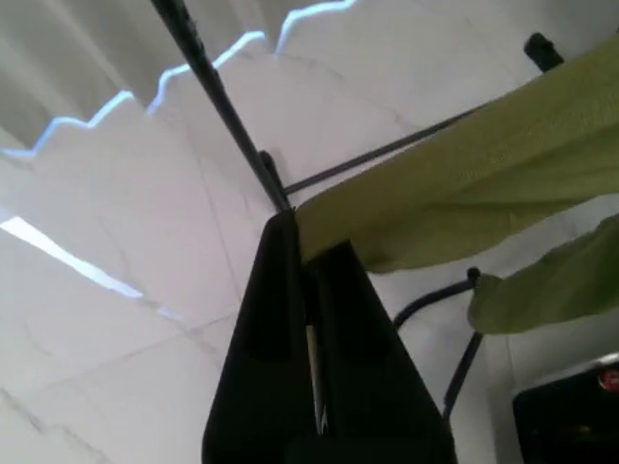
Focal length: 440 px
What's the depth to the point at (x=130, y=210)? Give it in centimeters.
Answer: 114.9 cm.
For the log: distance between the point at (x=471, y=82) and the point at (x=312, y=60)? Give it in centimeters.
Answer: 41.6 cm.
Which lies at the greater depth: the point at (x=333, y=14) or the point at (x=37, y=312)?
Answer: The point at (x=333, y=14).
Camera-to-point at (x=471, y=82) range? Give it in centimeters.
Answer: 113.6 cm.
